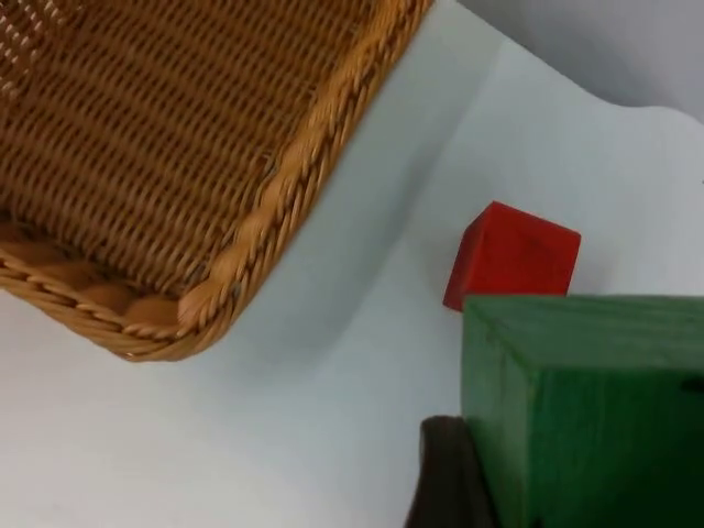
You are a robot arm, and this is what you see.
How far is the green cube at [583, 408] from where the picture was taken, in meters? about 0.076m
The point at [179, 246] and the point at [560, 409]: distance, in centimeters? about 29.7cm
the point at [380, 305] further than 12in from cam yes
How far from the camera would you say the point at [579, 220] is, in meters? about 0.401m
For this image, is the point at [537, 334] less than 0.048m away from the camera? no
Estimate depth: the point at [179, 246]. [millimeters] about 349mm
